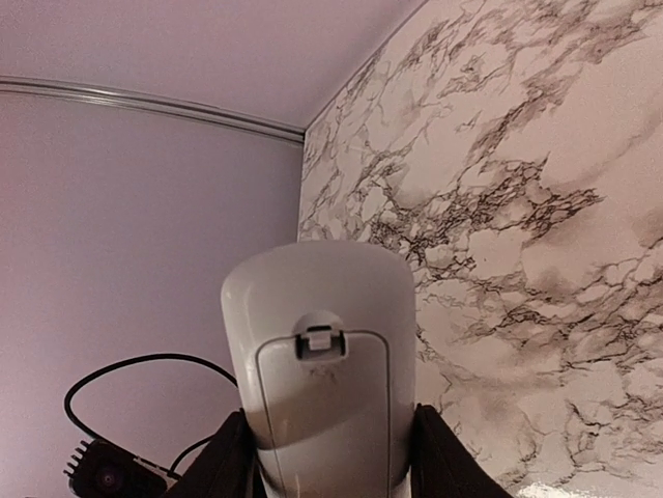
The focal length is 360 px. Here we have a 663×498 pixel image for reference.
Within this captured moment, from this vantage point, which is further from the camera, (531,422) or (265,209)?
(265,209)

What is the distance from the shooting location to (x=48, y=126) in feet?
1.88

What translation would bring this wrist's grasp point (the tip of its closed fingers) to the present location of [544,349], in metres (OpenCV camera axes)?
(0.149, 0.019, 0.112)

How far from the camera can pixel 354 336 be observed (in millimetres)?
69

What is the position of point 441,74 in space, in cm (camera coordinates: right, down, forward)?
(12.9, -18.8, 34.5)

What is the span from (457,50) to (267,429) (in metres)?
0.39

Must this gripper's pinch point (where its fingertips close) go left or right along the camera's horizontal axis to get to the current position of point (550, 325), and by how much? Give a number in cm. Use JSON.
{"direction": "right", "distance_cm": 15.2}

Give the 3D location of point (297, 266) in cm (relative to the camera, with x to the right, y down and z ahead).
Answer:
(-0.5, 0.4, 7.3)

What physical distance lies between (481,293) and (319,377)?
0.779 feet

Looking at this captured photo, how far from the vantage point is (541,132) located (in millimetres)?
228

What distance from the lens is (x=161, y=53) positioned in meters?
0.54

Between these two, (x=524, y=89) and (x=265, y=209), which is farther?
(x=265, y=209)

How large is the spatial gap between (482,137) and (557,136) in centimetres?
8.0

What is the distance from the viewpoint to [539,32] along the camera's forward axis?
225 millimetres

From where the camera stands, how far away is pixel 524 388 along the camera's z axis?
213 millimetres

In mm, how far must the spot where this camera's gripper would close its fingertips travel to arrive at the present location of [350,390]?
32

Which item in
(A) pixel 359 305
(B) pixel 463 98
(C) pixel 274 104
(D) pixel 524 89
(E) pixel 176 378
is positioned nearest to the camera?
(A) pixel 359 305

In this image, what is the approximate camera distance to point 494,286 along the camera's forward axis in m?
0.26

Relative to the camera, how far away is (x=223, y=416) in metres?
0.62

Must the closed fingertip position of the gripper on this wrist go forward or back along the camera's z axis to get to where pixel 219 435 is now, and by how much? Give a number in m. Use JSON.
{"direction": "back", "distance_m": 0.018}

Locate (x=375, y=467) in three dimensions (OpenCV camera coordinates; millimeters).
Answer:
(12, 53, 74)

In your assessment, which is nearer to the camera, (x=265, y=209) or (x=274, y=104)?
(x=274, y=104)

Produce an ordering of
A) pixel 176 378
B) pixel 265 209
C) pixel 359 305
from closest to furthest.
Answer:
pixel 359 305 < pixel 176 378 < pixel 265 209

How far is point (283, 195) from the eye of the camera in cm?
77.5

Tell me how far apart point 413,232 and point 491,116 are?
143mm

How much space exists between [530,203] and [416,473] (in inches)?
8.65

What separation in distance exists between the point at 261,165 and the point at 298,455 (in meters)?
0.74
